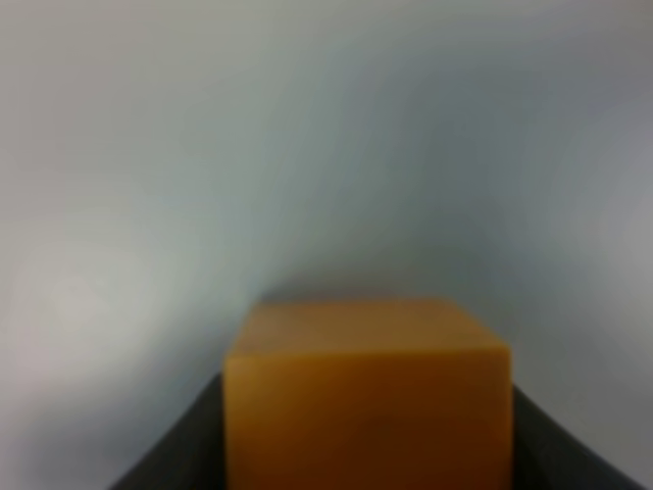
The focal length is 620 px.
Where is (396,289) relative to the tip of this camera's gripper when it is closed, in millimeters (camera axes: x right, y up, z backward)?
(12, 21, -13)

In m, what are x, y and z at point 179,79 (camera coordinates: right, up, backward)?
(-0.030, 0.033, -0.124)

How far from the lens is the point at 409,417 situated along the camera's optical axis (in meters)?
0.099

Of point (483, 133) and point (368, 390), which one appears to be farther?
point (483, 133)

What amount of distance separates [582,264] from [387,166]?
0.047 meters

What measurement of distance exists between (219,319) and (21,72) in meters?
0.061

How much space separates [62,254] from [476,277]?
85 millimetres

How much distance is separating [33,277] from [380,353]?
2.76 inches

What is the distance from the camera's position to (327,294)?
130 mm

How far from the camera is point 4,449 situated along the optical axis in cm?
12.3

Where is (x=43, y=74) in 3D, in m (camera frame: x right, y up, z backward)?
(-0.055, 0.033, -0.122)

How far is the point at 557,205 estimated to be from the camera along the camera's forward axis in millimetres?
135

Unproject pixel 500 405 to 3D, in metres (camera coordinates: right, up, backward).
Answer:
(0.027, -0.026, -0.100)

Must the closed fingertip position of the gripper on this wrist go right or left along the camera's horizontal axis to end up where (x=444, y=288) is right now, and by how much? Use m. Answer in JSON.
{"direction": "right", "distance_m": 0.023}

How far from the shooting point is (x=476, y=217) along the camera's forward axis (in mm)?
135

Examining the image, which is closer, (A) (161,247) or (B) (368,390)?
(B) (368,390)

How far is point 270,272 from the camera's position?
127mm

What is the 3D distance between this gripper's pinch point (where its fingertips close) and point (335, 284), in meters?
0.024

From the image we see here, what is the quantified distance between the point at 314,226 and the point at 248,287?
18mm

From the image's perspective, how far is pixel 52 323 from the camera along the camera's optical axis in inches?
4.81

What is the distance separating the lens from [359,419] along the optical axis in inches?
3.88

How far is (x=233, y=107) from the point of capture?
0.126 m

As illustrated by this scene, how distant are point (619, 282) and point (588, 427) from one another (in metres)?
0.044
